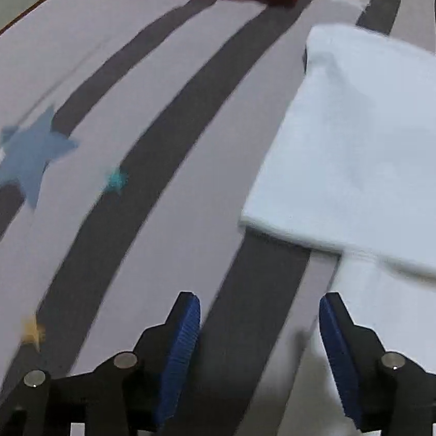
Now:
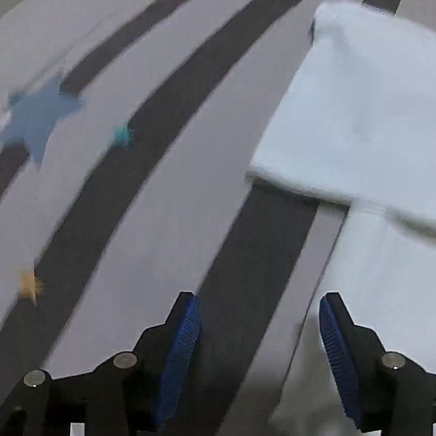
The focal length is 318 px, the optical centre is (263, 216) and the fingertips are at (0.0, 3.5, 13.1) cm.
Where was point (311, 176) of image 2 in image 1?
[304, 224]
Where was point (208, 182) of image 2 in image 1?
[201, 231]
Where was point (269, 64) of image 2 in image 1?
[261, 98]
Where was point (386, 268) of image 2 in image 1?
[378, 315]
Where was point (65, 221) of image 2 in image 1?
[62, 268]
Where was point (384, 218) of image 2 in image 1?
[377, 265]
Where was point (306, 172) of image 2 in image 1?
[298, 219]
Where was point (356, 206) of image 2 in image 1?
[348, 255]
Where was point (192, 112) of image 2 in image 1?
[184, 155]
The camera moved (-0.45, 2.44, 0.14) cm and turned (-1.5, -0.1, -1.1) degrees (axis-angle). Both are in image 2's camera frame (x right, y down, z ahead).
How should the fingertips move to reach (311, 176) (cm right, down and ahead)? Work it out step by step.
Same point in image 1: (304, 224)
Lens distortion: small
Without the rotation = (304, 224) rotated by (1.5, 0.1, 1.1) degrees = (304, 216)
Disparity in y = 216 - 176 = 40 px
Pixels from centre = 216 - 216 = 0 px
Depth = (focal length × move down - pixels from centre × move ahead) / disparity = (318 × 2.44 - 0 × 0.14) / 40 = (775.92 - 0) / 40 = 775.92 / 40 = 19.4 cm
Right of the camera = (x - centre x) × depth / focal length = (311 - 263) × 19.4 / 318 = 2.9 cm
Down from the camera = (y - centre y) × depth / focal length = (176 - 216) × 19.4 / 318 = -2.4 cm
Offset = (right, down, depth) - fingertips = (2.9, -2.4, 19.4) - (0.0, 3.5, 13.1) = (2.9, -5.9, 6.3) cm
Is that point where the fingertips would close? no
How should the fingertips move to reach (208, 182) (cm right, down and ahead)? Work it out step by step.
Same point in image 1: (201, 231)
Lens distortion: small
Without the rotation = (201, 231) rotated by (1.5, 0.1, 1.1) degrees = (201, 221)
Disparity in y = 221 - 182 = 39 px
Pixels from centre = 221 - 216 = 5 px
Depth = (focal length × move down - pixels from centre × move ahead) / disparity = (318 × 2.44 - 5 × 0.14) / 39 = (775.92 - 0.7) / 39 = 775.22 / 39 = 19.9 cm
Right of the camera = (x - centre x) × depth / focal length = (208 - 263) × 19.9 / 318 = -3.4 cm
Down from the camera = (y - centre y) × depth / focal length = (182 - 216) × 19.9 / 318 = -2.1 cm
Offset = (right, down, depth) - fingertips = (-3.4, -2.1, 19.9) - (0.0, 3.5, 13.1) = (-3.4, -5.6, 6.8) cm
Is that point where the fingertips would close? no
